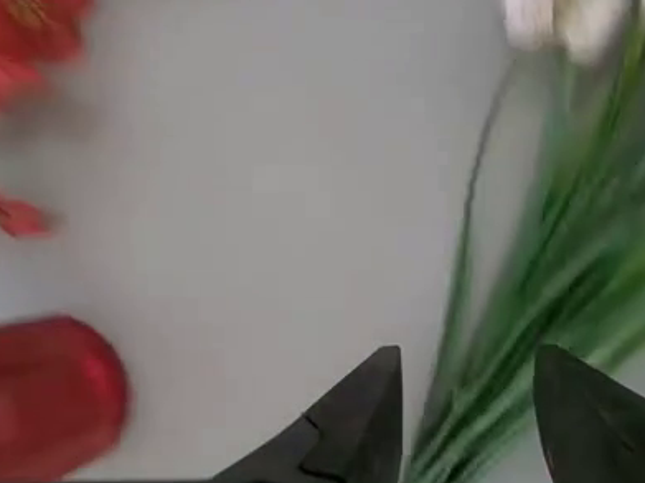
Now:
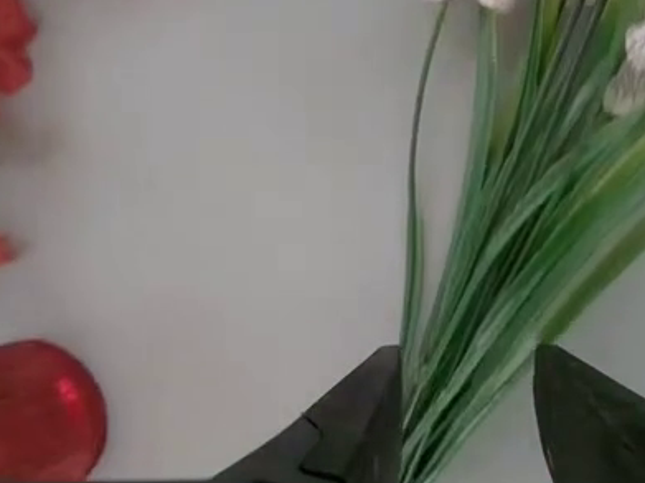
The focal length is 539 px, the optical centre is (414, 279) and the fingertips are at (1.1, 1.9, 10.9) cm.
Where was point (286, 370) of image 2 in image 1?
[315, 369]
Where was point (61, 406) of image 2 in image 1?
[84, 383]
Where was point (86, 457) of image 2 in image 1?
[106, 436]
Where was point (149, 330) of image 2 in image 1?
[179, 316]
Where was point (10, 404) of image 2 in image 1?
[32, 379]
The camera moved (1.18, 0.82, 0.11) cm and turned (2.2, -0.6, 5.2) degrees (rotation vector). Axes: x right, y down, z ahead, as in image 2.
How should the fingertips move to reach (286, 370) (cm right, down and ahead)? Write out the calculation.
In image 1: (315, 369)
Lens distortion: small
Without the rotation = (315, 369) rotated by (-2.2, 0.6, -5.2) degrees = (330, 399)
Parallax in x = 330 - 286 = 44 px
Pixels from centre = 330 - 414 = -84 px
Depth = (focal length * move right - pixels from centre * move ahead) / parallax = (539 * 1.18 - (-84) * 0.11) / 44 = (636.02 - (-9.24)) / 44 = 645.26 / 44 = 14.7 cm
Right of the camera = (x - centre x) * depth / focal length = (286 - 414) * 14.7 / 539 = -3.5 cm
Down from the camera = (y - centre y) * depth / focal length = (370 - 279) * 14.7 / 539 = 2.5 cm
Offset = (right, down, depth) - fingertips = (-3.5, 2.5, 14.7) - (1.1, 1.9, 10.9) = (-4.6, 0.6, 3.8) cm
Between the fingers? no
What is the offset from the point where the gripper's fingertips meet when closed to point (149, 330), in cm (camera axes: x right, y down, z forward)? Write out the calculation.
In image 1: (179, 316)
Lens distortion: small
Without the rotation = (179, 316) rotated by (-2.2, 0.6, -5.2) degrees = (190, 358)
Parallax in x = 190 - 149 = 41 px
Pixels from centre = 190 - 414 = -224 px
Depth = (focal length * move right - pixels from centre * move ahead) / parallax = (539 * 1.18 - (-224) * 0.11) / 41 = (636.02 - (-24.64)) / 41 = 660.66 / 41 = 16.1 cm
Right of the camera = (x - centre x) * depth / focal length = (149 - 414) * 16.1 / 539 = -7.9 cm
Down from the camera = (y - centre y) * depth / focal length = (330 - 279) * 16.1 / 539 = 1.5 cm
Offset = (right, down, depth) - fingertips = (-7.9, 1.5, 16.1) - (1.1, 1.9, 10.9) = (-9.0, -0.4, 5.2) cm
Between the fingers? no
